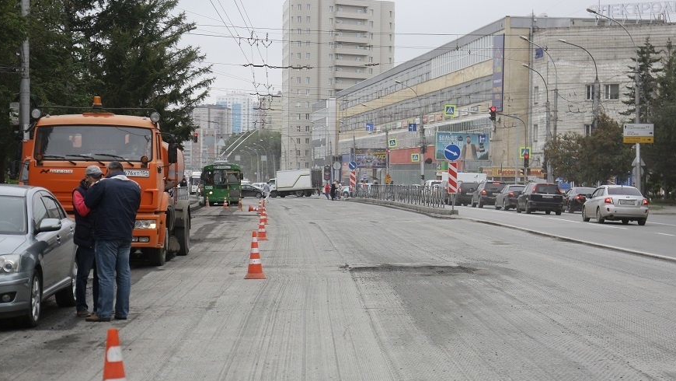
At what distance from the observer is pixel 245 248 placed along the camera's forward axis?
790 inches

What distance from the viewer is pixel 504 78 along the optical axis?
76932mm

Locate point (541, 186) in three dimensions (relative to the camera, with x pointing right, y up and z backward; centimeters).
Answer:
(997, 21, -4145)

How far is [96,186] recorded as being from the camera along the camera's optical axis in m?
9.34

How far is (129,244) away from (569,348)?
4.85m

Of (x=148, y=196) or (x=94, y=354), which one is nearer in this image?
(x=94, y=354)

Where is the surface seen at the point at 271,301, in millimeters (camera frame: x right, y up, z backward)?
(-853, -1423, -10971)

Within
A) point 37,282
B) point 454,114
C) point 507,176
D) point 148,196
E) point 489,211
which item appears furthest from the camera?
point 507,176

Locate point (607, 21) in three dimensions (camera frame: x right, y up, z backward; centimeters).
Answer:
(2440, 1532, -7667)

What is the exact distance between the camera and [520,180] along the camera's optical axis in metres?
73.9

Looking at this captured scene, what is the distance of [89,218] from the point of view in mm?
9570

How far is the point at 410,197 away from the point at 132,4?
18.1 metres

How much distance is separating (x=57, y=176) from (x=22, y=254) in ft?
19.3

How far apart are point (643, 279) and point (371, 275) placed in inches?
168

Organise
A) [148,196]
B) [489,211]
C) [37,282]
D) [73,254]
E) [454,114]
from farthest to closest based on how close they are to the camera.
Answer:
[454,114]
[489,211]
[148,196]
[73,254]
[37,282]

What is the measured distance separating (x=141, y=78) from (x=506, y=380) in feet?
101

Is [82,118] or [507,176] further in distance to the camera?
[507,176]

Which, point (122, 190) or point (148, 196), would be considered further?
point (148, 196)

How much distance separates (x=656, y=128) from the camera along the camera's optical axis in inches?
2091

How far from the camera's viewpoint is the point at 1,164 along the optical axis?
124 feet

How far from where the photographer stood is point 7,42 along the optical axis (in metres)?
21.0

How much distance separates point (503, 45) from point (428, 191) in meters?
38.8

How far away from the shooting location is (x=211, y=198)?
198 feet
